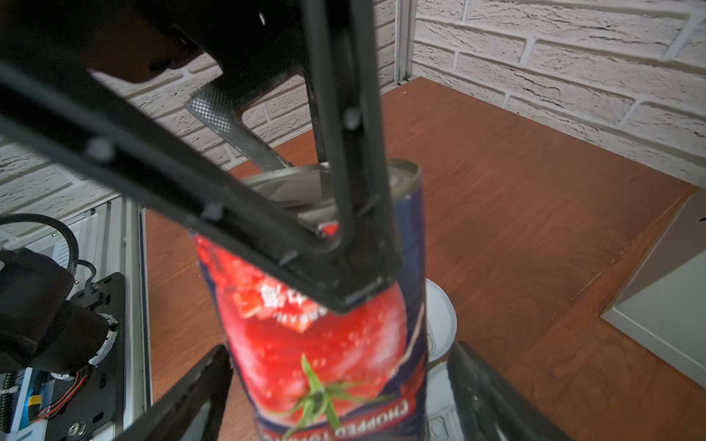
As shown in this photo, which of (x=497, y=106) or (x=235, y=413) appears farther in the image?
(x=497, y=106)

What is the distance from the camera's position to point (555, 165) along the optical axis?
0.390m

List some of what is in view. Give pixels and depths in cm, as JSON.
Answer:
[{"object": "counter", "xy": [570, 360], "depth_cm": 23.5}, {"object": "tomato tin", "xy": [324, 343], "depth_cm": 5.8}, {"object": "white-lidded tin", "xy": [439, 316], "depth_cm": 22.0}]

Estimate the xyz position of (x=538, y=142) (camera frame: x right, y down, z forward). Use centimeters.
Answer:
(34.8, -11.8, 42.7)

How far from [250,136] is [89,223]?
577mm

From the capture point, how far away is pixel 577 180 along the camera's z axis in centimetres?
36.4

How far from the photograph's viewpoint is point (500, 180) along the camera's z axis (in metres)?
0.387

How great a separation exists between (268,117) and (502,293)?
55.6 cm

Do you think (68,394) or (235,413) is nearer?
(235,413)

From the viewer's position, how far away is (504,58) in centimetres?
48.6

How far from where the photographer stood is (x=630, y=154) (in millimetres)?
390

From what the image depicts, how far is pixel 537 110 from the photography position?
18.66 inches

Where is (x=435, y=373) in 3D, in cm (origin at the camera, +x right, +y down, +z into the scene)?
(7.6, 11.7, 19.4)

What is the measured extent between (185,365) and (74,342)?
0.394ft

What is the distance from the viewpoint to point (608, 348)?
0.236 metres

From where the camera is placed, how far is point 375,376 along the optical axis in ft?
0.211

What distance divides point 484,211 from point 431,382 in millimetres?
250

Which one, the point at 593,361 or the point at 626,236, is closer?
the point at 593,361
